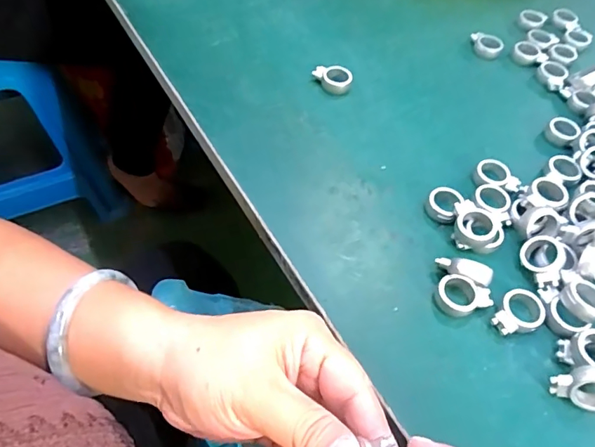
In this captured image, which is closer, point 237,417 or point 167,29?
point 237,417

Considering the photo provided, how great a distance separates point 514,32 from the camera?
48.5 cm

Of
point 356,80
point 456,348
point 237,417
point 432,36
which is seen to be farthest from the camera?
point 432,36

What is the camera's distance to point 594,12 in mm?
520

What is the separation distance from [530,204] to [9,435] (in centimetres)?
32.6

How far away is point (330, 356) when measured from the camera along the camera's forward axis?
8.24 inches

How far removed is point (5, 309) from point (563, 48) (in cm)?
51.5

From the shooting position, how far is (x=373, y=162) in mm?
357

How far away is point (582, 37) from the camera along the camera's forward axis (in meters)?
0.47

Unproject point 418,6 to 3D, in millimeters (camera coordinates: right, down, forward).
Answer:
(131, -235, 508)

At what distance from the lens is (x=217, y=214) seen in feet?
4.06

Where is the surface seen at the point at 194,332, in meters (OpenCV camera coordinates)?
(-0.048, 0.051, 0.215)

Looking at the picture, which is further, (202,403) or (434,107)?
(434,107)

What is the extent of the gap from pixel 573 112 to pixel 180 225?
0.96 m

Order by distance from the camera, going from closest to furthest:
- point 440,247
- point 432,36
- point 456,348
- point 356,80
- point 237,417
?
point 237,417 → point 456,348 → point 440,247 → point 356,80 → point 432,36

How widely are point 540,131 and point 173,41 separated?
33.1 cm

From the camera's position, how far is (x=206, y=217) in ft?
4.03

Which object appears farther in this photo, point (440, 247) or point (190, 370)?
point (440, 247)

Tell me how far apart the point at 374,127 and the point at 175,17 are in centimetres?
22.1

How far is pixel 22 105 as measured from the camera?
1.18 m

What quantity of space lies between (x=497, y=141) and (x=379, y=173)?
0.11 m

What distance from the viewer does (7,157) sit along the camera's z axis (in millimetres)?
1273

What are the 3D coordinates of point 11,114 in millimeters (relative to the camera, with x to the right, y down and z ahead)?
(-731, -277, 1193)
